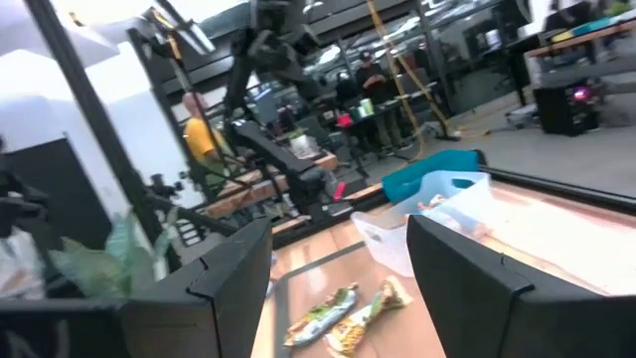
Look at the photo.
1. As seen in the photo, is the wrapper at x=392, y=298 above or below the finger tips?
below
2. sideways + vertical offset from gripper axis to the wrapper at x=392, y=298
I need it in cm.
right: 8.5cm / down: 23.4cm
